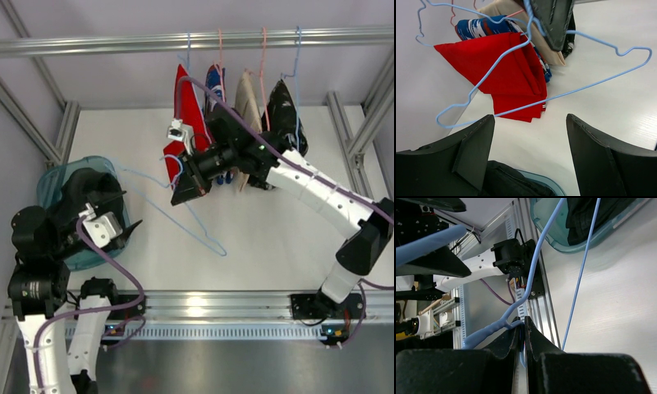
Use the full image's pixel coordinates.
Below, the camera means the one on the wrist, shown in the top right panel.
Q: distance gripper fingertips→the beige cloth @ (553, 57)? In mm, please.
A: Approximately 423 mm
Q: quick check: the blue-and-white patterned cloth @ (483, 26) left or right of the tool tip
A: Left
Q: Side of the bright red cloth trousers @ (506, 69) with respect to the end effector: left or right?
A: Left
Q: Give me the range from the camera to the blue-and-white patterned cloth @ (483, 26). In mm, please.
A: Approximately 428 mm
